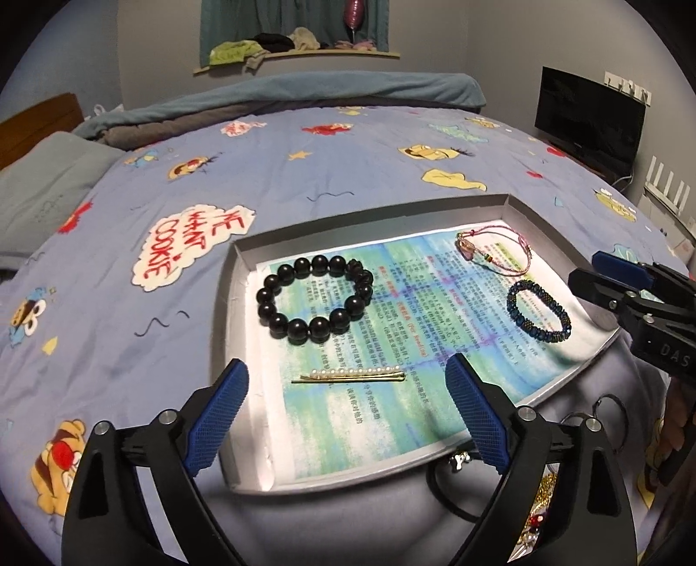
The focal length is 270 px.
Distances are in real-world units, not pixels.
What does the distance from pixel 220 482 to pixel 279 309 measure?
0.130 meters

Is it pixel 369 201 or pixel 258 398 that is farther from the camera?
pixel 369 201

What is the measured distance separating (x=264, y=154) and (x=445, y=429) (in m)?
0.519

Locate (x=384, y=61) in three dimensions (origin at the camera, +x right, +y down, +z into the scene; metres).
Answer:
(0.295, -1.823, 1.581)

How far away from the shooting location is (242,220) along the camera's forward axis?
282mm

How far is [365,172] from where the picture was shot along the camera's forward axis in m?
0.367

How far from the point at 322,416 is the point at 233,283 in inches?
4.72

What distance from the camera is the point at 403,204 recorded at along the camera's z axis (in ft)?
0.759

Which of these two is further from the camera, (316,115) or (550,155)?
(316,115)

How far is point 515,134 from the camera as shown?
0.659 metres

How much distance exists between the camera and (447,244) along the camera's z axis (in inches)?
9.48

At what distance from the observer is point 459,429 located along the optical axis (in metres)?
0.127

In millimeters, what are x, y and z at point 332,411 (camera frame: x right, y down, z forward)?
(-9, 71, 141)

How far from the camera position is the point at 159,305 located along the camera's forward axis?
0.197m

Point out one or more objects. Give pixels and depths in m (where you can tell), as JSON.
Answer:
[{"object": "pearl hairpin", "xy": [348, 375], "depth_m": 0.157}, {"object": "shallow grey tray", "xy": [244, 261], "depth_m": 0.221}, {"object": "black bead bracelet", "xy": [315, 300]}, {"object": "pillow", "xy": [47, 183]}, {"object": "TV", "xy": [587, 117]}, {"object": "blue bead bracelet", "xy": [538, 311]}]

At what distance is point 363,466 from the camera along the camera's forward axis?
0.117 metres

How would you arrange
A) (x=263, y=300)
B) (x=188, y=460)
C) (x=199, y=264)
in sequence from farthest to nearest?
1. (x=199, y=264)
2. (x=263, y=300)
3. (x=188, y=460)

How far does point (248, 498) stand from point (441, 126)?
2.717 ft
